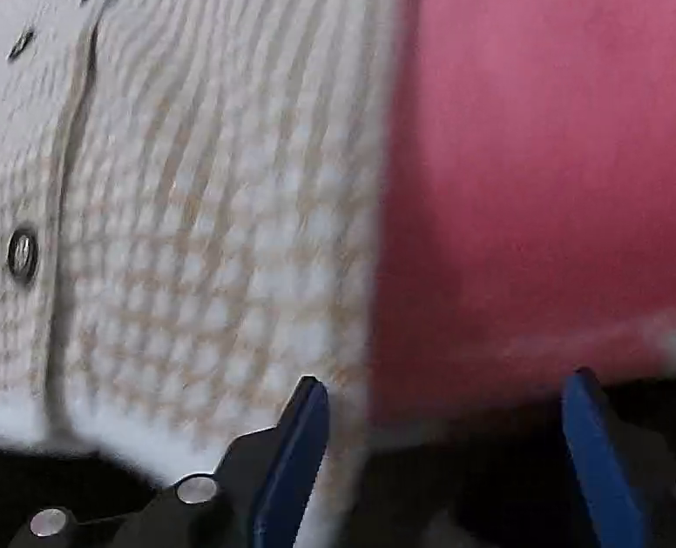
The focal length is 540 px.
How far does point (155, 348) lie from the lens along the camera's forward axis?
176 mm

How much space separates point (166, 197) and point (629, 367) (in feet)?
0.560

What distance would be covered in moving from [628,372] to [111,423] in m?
0.182

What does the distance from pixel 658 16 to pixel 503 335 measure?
0.130 metres

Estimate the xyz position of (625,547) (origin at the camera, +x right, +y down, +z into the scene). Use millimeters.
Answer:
(40, 41, 63)

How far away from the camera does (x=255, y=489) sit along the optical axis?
82 mm

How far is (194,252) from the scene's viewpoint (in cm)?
17.7

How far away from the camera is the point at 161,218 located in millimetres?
187

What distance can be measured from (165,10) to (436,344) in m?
0.215

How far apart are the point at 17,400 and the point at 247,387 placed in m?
0.127

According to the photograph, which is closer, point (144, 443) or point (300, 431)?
point (300, 431)

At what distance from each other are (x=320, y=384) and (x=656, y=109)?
0.435ft

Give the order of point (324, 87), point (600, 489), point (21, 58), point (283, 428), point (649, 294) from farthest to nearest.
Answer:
point (21, 58)
point (324, 87)
point (649, 294)
point (283, 428)
point (600, 489)

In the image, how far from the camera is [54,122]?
24.0 cm

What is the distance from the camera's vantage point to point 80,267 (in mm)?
201

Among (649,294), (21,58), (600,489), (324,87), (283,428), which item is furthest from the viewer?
(21,58)

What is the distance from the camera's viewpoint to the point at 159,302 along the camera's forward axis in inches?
7.02

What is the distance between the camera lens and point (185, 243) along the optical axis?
17.9 centimetres

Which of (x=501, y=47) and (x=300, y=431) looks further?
(x=501, y=47)

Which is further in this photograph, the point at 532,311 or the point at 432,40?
the point at 432,40

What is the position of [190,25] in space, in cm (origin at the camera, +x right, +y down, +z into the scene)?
(-7.5, -11.5, 23.1)

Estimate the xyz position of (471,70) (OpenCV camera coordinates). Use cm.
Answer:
(4.5, -7.2, 17.5)

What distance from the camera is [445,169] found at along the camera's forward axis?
16.8 centimetres
